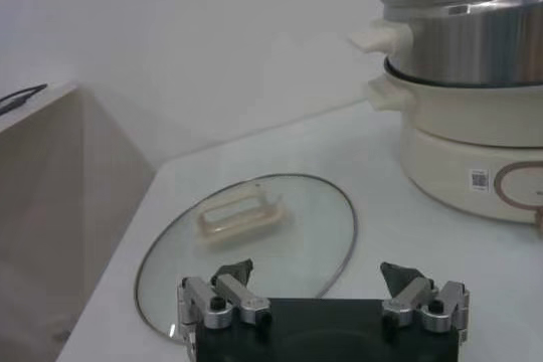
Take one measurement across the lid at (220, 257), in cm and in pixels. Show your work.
Physical span ≈ 28.0 cm
Edge pixels: (136, 284), (355, 216)
Apparent span = sqrt((355 - 136)^2 + (284 - 216)^2) = 229 px
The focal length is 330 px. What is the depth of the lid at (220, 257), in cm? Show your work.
Depth = focal length * physical span / apparent span = 330 * 28.0 / 229 = 40.3 cm
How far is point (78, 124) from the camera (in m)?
0.659
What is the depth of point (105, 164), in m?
0.708
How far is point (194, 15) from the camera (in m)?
0.583
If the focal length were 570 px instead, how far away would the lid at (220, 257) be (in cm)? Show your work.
Depth = focal length * physical span / apparent span = 570 * 28.0 / 229 = 69.7 cm
